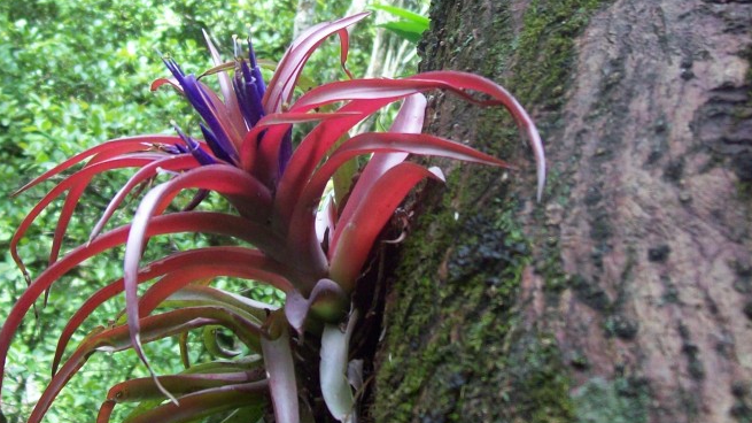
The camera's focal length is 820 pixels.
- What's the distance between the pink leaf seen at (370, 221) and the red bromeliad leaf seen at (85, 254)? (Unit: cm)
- Somewhere around 12.8 centimetres.
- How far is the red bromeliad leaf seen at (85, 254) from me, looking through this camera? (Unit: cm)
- 36.7 centimetres.
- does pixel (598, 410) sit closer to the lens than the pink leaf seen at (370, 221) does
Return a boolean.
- True
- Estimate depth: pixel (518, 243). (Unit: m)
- Maybe 0.297 metres.
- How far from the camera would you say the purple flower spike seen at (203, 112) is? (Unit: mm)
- Roughly 406 millimetres from the viewpoint.
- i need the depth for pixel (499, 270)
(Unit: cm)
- 29.6 centimetres.
